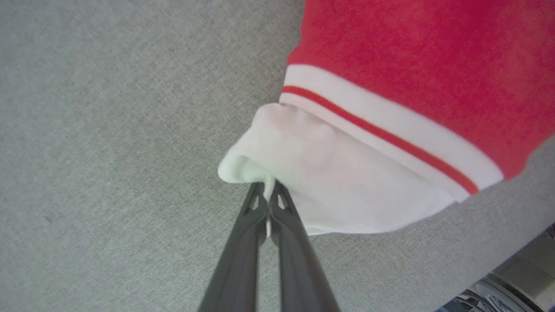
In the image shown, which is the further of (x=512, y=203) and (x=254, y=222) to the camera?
(x=512, y=203)

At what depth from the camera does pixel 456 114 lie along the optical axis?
9.5 cm

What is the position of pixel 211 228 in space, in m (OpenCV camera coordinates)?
(-0.038, 0.046, 0.129)

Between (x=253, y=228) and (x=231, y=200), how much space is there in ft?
0.191

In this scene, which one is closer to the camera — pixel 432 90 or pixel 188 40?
pixel 432 90

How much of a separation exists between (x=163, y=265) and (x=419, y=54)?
18.2 centimetres

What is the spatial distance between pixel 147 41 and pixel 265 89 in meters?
0.075

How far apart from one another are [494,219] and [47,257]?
0.298 m

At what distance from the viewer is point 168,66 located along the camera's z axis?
12.1 centimetres

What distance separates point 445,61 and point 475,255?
0.417 ft

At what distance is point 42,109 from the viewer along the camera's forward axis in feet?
0.431

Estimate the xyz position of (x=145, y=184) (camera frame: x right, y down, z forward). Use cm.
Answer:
(-7.8, 2.0, 12.8)

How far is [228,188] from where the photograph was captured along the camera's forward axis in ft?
0.409

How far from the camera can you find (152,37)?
120mm

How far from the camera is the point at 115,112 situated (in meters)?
0.126

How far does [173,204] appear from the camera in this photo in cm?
12.8

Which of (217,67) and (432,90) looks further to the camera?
(217,67)

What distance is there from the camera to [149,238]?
0.432 feet

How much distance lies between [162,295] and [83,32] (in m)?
0.173

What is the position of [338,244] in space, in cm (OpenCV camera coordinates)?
(3.8, 5.7, 13.0)

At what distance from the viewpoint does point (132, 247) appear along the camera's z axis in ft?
0.437
